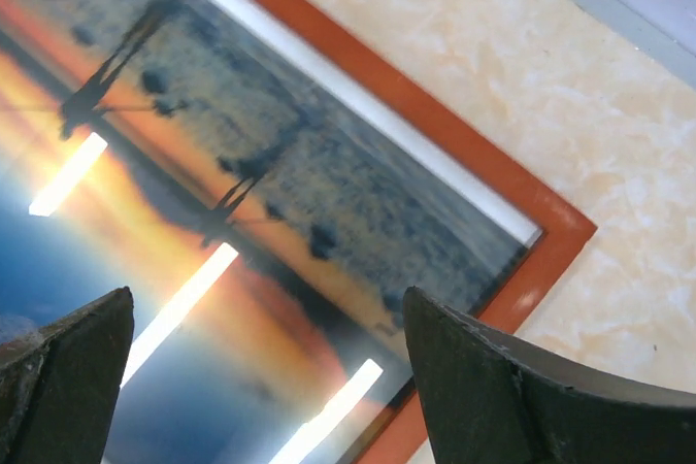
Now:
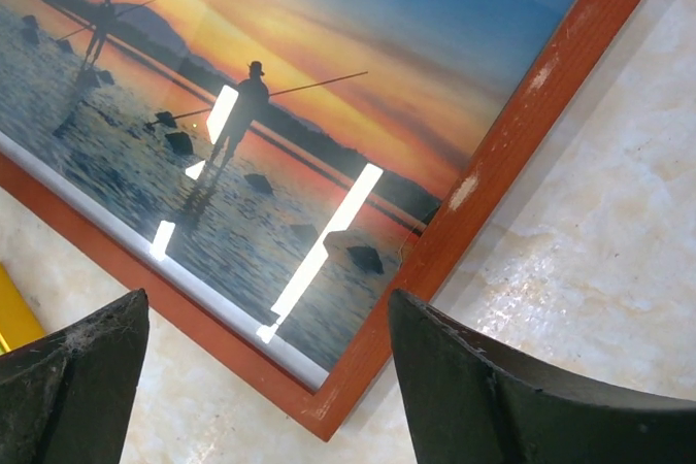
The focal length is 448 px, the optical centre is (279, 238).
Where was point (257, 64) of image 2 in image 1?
hidden
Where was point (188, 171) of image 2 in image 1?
out of view
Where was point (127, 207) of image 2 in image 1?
out of view
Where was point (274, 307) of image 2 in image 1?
out of view
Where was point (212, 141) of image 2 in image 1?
hidden
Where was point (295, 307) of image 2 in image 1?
out of view
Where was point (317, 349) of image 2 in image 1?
out of view
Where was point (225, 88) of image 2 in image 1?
hidden
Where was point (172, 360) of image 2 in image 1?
out of view
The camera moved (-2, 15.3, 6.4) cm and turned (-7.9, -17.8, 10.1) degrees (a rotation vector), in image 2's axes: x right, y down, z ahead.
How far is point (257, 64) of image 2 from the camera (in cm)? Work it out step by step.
In image 1: hidden, so can't triangulate
Estimated depth ≈ 25.2 cm
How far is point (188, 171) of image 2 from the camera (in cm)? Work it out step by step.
In image 1: out of view, so can't triangulate
Estimated depth ≈ 27.8 cm
